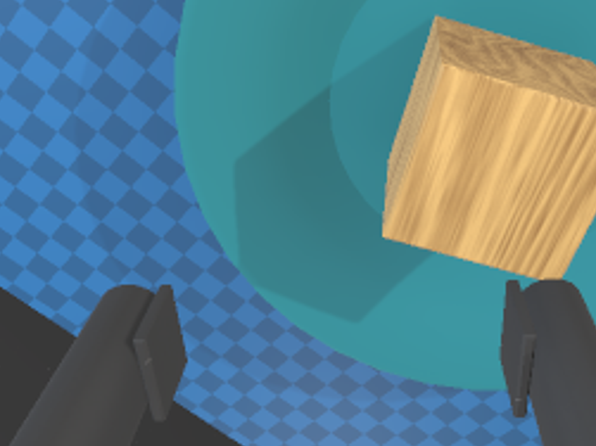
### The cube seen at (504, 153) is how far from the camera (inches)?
Approximately 5.0 in.

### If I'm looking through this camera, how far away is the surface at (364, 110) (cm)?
That's 17.5 cm.

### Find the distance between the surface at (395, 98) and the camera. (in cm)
Depth: 17.1 cm.

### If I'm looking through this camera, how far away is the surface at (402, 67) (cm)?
16.6 cm from the camera.

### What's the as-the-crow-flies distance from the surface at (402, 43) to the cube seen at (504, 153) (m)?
About 0.051 m.

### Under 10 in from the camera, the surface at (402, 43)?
Yes.

